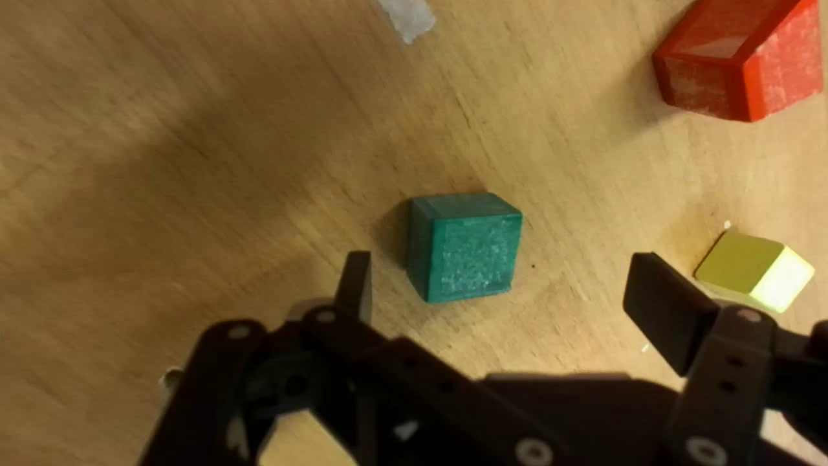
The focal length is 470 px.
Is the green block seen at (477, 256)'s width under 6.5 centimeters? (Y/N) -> Y
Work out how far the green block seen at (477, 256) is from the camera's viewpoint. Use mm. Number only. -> 165
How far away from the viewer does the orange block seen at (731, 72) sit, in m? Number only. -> 0.160
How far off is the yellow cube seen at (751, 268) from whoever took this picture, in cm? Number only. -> 21.8
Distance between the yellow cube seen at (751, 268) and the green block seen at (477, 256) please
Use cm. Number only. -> 14.3
